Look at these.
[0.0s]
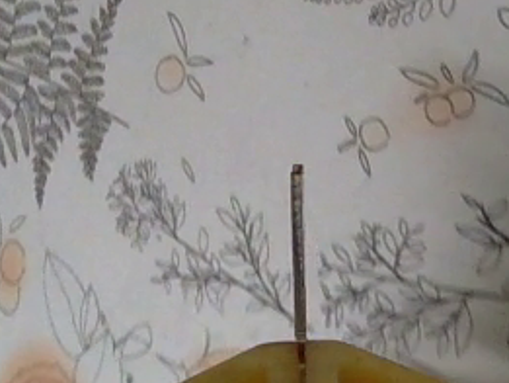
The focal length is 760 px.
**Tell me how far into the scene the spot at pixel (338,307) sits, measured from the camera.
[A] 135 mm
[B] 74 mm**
A

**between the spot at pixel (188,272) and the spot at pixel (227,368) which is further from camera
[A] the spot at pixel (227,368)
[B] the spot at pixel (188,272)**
B

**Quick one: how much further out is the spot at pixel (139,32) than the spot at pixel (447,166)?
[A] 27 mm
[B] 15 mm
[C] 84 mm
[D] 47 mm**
D

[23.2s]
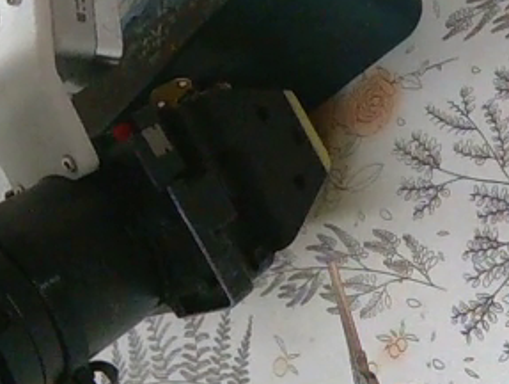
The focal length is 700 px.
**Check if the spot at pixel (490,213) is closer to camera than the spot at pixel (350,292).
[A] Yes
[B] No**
A

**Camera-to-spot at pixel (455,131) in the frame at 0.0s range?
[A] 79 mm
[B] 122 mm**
B

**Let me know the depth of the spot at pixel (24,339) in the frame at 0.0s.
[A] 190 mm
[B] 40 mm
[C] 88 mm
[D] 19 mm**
A

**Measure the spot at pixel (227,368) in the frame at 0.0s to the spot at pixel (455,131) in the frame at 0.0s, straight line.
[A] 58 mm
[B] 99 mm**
A

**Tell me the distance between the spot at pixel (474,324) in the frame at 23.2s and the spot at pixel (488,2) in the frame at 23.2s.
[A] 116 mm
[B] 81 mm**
A

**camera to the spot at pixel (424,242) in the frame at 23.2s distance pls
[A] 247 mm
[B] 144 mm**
A

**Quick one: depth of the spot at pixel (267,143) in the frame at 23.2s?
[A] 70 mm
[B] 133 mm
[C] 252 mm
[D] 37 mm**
C

